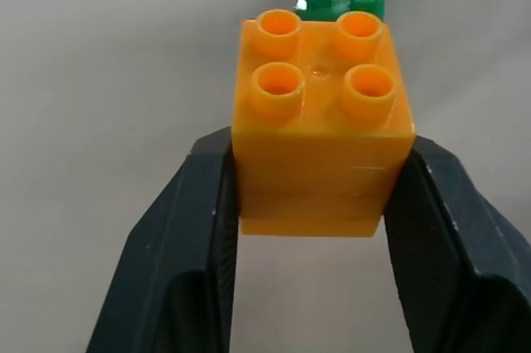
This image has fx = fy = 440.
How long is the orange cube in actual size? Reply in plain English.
Looks like 4.5 cm.

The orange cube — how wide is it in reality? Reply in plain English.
Probably around 3.2 cm.

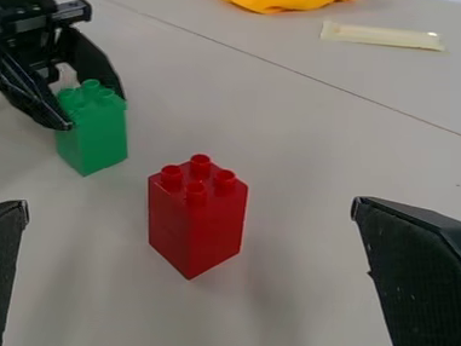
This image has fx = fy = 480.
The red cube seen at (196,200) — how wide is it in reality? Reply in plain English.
Probably around 4.4 cm.

